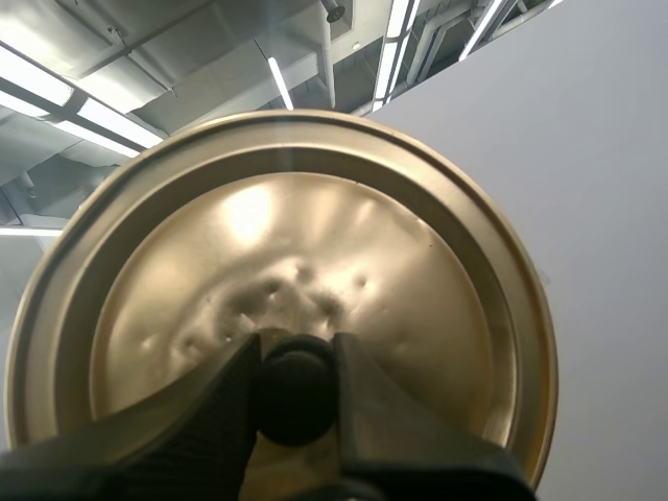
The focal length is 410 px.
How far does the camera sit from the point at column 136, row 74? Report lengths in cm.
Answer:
242.9 cm
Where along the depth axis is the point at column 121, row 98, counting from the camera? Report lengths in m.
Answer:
2.574 m
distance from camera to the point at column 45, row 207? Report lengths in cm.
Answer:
269.1 cm
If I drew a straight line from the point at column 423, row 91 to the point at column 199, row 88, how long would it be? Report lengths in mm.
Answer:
2730 mm
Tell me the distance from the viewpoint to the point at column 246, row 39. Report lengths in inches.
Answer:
96.9 in
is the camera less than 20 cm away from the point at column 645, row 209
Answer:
no
